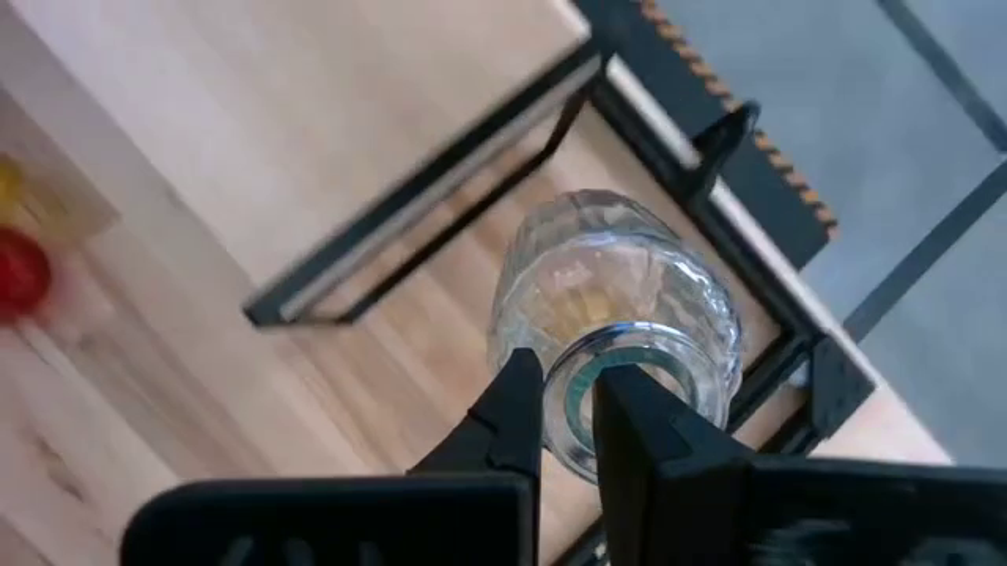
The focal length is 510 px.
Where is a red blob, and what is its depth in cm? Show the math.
Position in the image: (25, 269)
Edges: (25, 236), (25, 315)
Span in the image = 315 - 236 = 79 px
True span ≈ 5.2 cm
Depth = focal length × true span / span in the image = 510 × 5.2 / 79 = 33.6 cm
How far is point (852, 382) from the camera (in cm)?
39.8
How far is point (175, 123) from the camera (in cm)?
22.8
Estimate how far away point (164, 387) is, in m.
0.35
